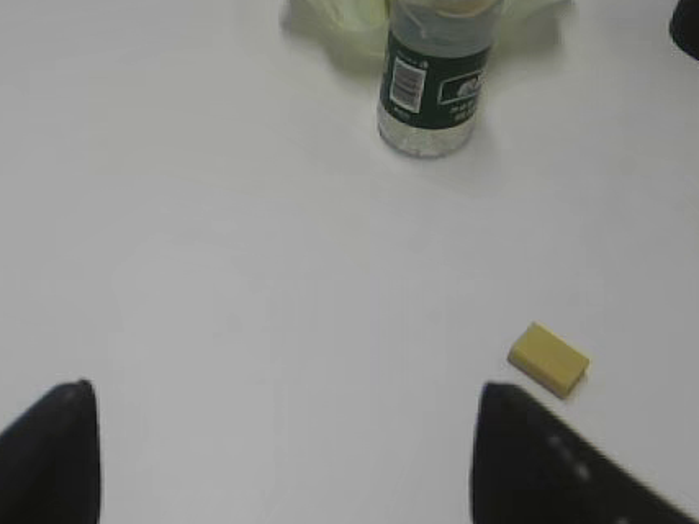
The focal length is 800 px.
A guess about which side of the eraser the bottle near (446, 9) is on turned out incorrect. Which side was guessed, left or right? Right.
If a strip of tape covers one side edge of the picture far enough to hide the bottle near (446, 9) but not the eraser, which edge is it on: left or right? Left.
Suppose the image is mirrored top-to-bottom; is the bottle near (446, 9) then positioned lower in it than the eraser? Yes.
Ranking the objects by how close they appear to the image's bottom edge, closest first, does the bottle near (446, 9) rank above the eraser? No.
